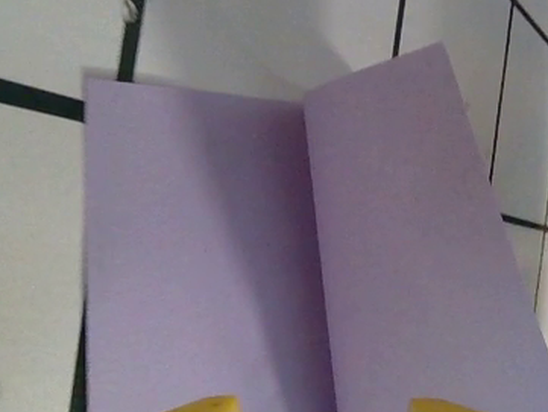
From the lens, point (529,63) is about 29.7 cm away.
